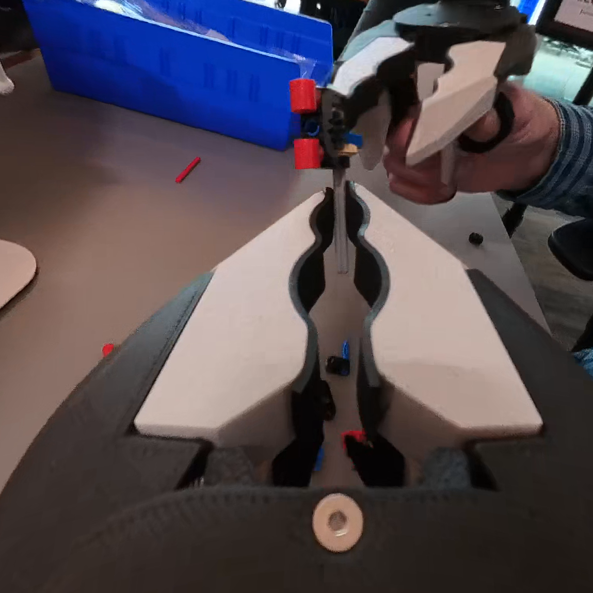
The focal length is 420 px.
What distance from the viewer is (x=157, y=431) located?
2.75 inches

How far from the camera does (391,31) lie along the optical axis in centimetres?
21.8

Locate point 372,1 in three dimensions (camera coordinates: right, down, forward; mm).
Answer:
(244, -929, 1154)

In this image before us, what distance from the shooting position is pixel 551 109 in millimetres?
268

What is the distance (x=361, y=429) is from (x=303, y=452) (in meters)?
0.036

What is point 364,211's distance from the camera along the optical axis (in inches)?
4.45

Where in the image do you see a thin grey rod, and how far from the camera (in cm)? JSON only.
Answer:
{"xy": [340, 232], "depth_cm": 13.1}

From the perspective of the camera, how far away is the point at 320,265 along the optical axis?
107mm

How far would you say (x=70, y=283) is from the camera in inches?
11.31

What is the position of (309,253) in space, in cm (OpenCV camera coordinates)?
(0.4, -1.1, 10.0)

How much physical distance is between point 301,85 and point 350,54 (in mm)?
122

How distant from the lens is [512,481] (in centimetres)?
5.8

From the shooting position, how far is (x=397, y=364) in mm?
74

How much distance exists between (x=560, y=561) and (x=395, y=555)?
18 millimetres

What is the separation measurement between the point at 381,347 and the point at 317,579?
0.122 ft
